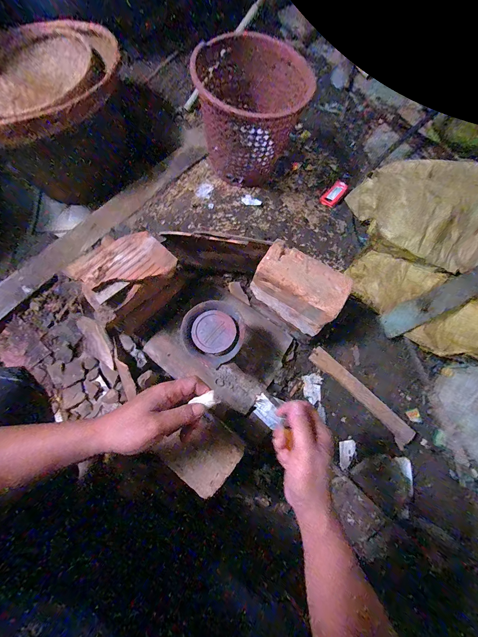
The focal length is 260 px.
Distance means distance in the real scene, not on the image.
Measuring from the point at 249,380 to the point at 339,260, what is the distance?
0.446 m

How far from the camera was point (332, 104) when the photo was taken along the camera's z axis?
98.4 centimetres

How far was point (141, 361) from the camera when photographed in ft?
2.192

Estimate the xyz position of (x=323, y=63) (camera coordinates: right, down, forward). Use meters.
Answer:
(0.322, -0.965, 1.002)

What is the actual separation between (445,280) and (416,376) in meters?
0.287

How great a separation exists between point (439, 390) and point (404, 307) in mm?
234

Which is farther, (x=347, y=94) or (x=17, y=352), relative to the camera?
(x=347, y=94)

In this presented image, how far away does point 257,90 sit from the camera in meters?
0.745

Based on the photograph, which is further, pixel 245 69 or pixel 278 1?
pixel 278 1

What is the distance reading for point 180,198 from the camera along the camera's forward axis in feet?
2.712

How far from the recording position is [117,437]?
0.290 m

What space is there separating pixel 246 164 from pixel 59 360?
2.431ft

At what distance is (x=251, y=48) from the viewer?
68.1cm

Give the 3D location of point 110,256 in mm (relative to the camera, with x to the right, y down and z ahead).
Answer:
(-263, -128, 541)

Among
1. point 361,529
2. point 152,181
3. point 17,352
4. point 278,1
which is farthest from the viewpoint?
point 278,1

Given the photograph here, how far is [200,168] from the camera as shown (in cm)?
87.0

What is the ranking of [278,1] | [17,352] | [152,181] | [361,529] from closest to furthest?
[361,529] → [17,352] → [152,181] → [278,1]

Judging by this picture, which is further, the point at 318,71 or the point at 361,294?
the point at 318,71

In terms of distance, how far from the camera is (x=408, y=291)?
736mm

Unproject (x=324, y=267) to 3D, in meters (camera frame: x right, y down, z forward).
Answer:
(0.185, -0.110, 0.573)

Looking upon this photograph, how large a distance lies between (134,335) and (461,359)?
2.802ft

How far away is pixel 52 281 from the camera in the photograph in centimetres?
72.7

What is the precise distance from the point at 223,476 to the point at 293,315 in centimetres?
36.2
